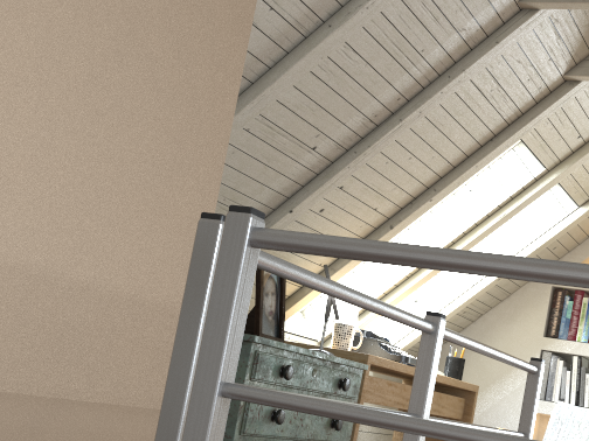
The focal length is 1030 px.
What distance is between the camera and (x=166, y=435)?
1.18 m

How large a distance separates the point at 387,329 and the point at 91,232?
3.27 metres

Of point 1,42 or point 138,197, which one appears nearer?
point 1,42

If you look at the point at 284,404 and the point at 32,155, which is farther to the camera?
the point at 32,155

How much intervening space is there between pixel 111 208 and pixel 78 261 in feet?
0.42

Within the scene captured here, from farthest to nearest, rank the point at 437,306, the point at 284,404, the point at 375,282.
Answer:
the point at 437,306 → the point at 375,282 → the point at 284,404

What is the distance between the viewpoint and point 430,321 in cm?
188

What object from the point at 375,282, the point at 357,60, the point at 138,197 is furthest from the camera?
the point at 375,282

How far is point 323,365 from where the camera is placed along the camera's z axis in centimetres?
329

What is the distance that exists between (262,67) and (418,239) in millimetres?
1804

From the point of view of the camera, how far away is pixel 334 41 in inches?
107

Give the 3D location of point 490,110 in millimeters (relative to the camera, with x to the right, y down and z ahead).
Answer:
(670, -376, 3521)

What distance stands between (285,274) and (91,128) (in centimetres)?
64

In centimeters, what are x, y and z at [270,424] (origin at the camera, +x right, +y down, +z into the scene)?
(-7, 60, 300)

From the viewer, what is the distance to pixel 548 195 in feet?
15.7

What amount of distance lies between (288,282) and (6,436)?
214cm

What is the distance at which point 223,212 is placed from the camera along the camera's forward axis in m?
3.21

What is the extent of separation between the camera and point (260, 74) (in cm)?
274

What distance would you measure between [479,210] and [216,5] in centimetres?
232

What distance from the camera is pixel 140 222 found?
2.01 metres

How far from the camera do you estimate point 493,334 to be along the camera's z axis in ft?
17.2

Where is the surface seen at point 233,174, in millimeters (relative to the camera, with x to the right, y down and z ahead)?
(-177, -132, 3058)
